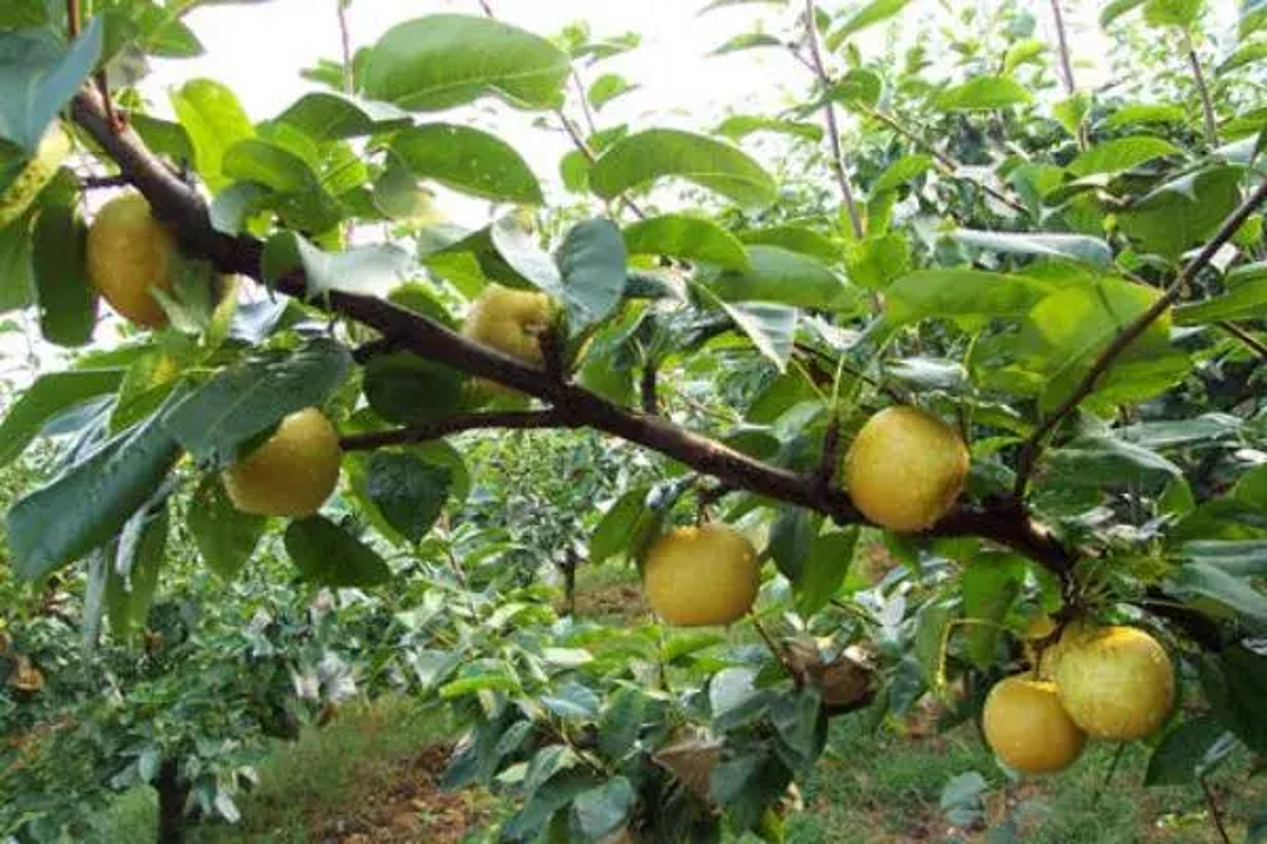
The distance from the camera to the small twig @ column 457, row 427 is 1.223 meters.
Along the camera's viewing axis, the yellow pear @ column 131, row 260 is 1.134 meters out.
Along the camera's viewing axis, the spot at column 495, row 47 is 1.096 meters out.
